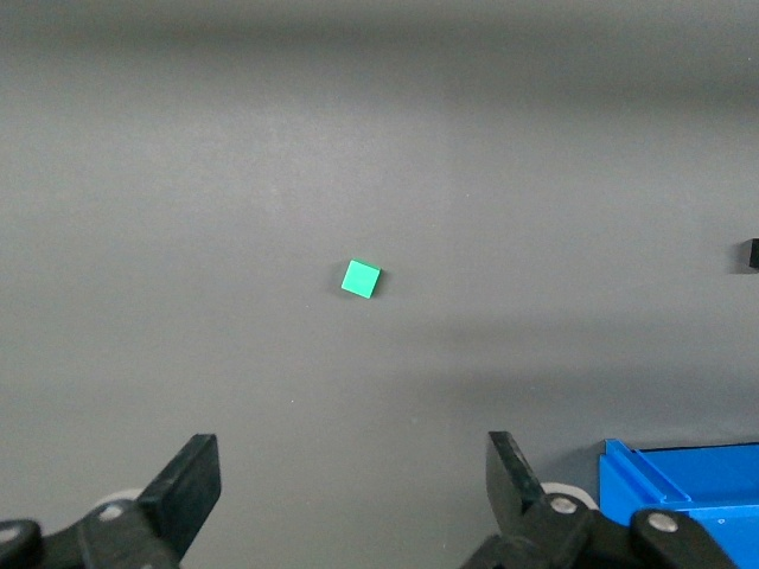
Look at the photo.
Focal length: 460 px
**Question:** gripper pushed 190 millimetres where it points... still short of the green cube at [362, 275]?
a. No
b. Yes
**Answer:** b. Yes

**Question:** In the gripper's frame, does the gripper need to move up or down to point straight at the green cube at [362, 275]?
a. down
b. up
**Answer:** b. up

